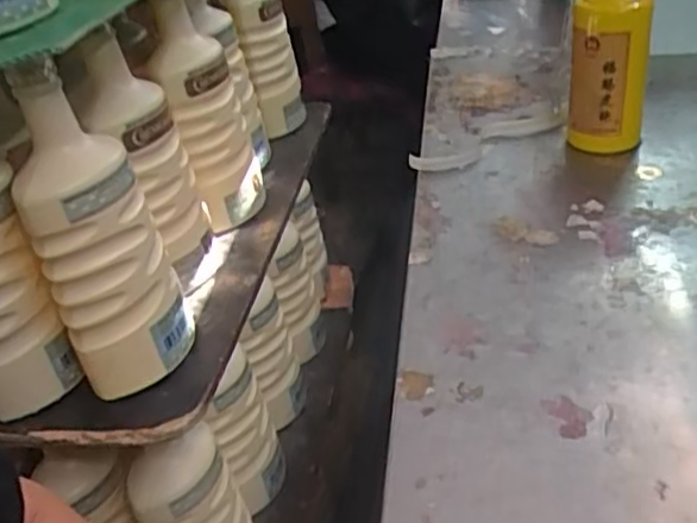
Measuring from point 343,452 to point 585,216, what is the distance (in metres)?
0.53

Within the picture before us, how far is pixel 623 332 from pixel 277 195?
365 millimetres

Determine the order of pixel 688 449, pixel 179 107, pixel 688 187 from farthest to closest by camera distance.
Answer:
pixel 688 187 > pixel 179 107 > pixel 688 449

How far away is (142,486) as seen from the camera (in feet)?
1.95

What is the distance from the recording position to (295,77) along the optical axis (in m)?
0.84

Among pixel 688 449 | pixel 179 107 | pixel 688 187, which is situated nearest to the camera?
pixel 688 449

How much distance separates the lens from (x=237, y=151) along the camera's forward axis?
2.291 ft

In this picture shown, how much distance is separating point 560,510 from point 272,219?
40.1 cm

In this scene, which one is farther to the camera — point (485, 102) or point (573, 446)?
point (485, 102)

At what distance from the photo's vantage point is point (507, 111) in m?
0.90

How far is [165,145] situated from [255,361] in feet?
0.90

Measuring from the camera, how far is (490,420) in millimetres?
519

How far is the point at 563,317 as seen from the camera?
60.4 centimetres

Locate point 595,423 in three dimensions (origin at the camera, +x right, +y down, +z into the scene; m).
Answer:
(0.170, 0.112, 0.511)

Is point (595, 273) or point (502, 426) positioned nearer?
point (502, 426)

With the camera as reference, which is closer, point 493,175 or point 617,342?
point 617,342

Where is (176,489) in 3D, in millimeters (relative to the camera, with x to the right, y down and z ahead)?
(-138, 183, 600)

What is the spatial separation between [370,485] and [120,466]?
1.612 feet

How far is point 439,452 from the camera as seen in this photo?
1.634 ft

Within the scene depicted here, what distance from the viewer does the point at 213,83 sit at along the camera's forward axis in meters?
0.64

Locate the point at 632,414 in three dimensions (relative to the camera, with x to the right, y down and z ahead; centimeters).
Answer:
(19.8, 10.6, 51.7)

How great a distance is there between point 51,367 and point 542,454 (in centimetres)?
35.1

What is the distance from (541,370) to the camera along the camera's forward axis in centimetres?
55.4
